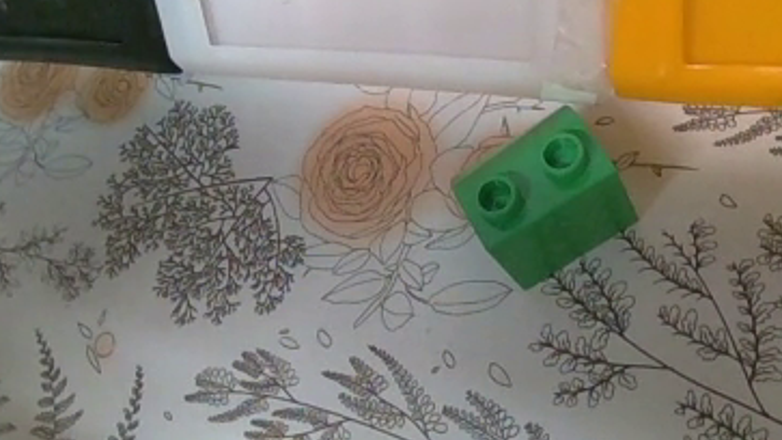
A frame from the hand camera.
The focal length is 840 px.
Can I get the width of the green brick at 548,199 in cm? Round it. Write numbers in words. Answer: Three centimetres.
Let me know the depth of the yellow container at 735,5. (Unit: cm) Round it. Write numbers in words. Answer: Sixteen centimetres.
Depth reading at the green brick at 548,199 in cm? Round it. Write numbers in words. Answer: Seventeen centimetres.
